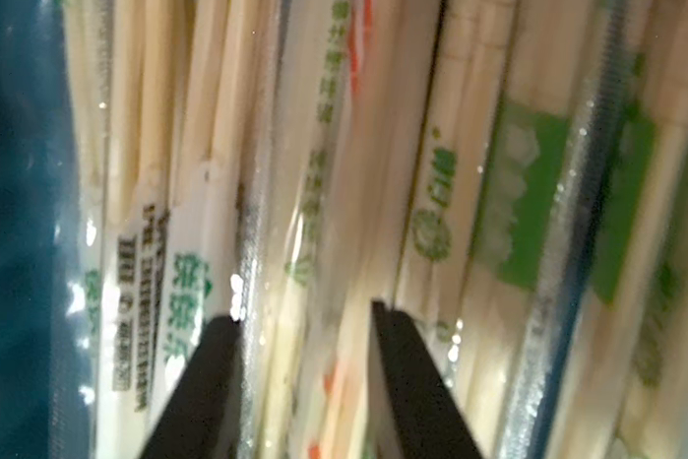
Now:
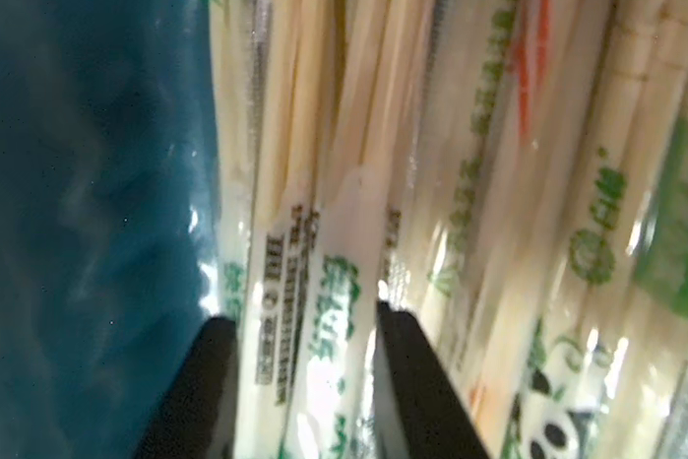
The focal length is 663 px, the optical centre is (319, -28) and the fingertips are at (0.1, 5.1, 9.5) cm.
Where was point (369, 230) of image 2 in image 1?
[218, 225]
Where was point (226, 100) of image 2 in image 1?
[83, 105]
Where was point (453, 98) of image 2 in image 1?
[299, 90]
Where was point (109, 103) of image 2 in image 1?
out of view
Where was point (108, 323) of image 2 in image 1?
out of view
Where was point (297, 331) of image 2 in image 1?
[154, 333]
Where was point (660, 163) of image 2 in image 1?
[487, 140]
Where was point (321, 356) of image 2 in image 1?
[177, 355]
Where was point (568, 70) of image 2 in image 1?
[401, 55]
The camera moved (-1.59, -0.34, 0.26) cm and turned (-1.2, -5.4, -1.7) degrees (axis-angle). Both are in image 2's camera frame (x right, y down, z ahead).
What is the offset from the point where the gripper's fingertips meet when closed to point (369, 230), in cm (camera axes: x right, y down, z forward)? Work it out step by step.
In image 1: (218, 225)
Lens distortion: small
With the camera's turn undone = (218, 225) rotated by (1.2, 5.4, 1.7) degrees = (275, 205)
Disparity in x = 275 − 369 = -94 px
Pixels from centre = 275 − 319 = -44 px
Depth = (focal length × move right − pixels from centre × move ahead) / disparity = (663 × (-1.59) − (-44) × 0.26) / (-94) = (-1054.17 − (-11.44)) / (-94) = -1042.73 / (-94) = 11.1 cm
Right of the camera ≈ 0.8 cm
Down from the camera ≈ 4.0 cm
From the fingertips = (right, down, depth) − fingertips = (0.8, 4.0, 11.1) − (0.1, 5.1, 9.5) = (0.7, -1.1, 1.6) cm
Between the fingers? no
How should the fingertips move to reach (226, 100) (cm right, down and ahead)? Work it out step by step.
In image 1: (83, 105)
Lens distortion: small
With the camera's turn undone = (83, 105) rotated by (1.2, 5.4, 1.7) degrees = (149, 81)
Disparity in x = 149 − 226 = -77 px
Pixels from centre = 149 − 319 = -170 px
Depth = (focal length × move right − pixels from centre × move ahead) / disparity = (663 × (-1.59) − (-170) × 0.26) / (-77) = (-1054.17 − (-44.2)) / (-77) = -1009.97 / (-77) = 13.1 cm
Right of the camera = (x − centre x) × depth / focal length = (226 − 319) × 13.1 / 663 = -1.8 cm
Down from the camera = (y − centre y) × depth / focal length = (100 − (-28)) × 13.1 / 663 = 2.5 cm
From the fingertips = (right, down, depth) − fingertips = (-1.8, 2.5, 13.1) − (0.1, 5.1, 9.5) = (-1.9, -2.6, 3.6) cm
Between the fingers? no
